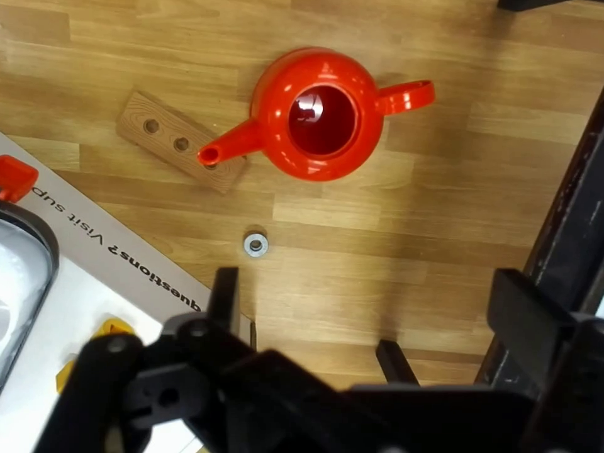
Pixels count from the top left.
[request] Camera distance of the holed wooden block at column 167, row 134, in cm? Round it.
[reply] About 41 centimetres.
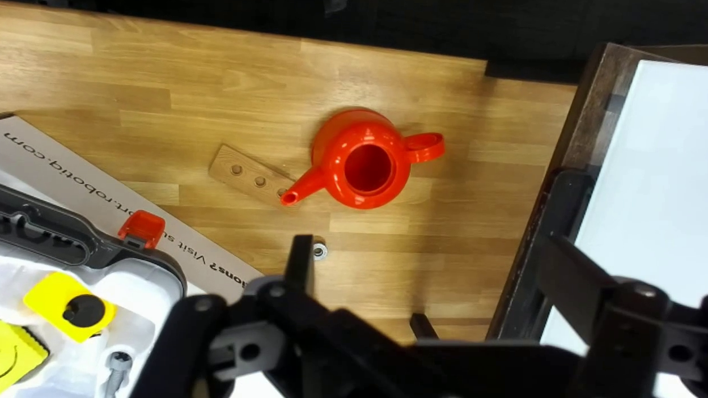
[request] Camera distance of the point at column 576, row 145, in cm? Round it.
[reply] About 33 centimetres.
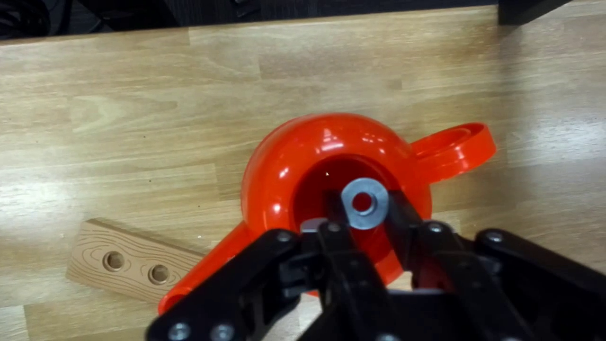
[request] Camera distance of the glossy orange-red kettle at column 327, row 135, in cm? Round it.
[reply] About 15 centimetres.
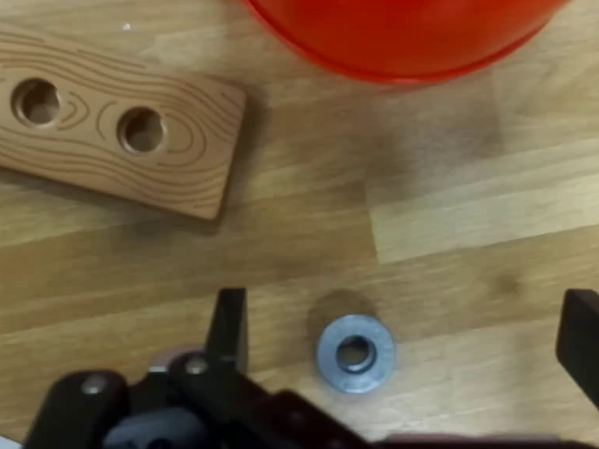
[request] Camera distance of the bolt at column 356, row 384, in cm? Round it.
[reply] About 17 centimetres.
